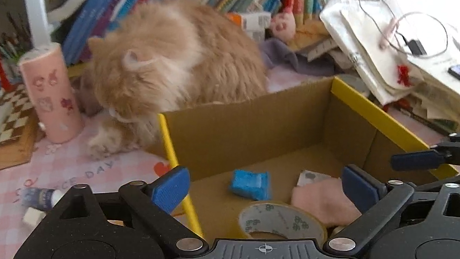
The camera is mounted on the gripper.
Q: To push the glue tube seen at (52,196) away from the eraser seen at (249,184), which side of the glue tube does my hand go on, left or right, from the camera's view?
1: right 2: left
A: 1
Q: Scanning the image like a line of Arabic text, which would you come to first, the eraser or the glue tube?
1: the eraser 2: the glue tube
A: 1
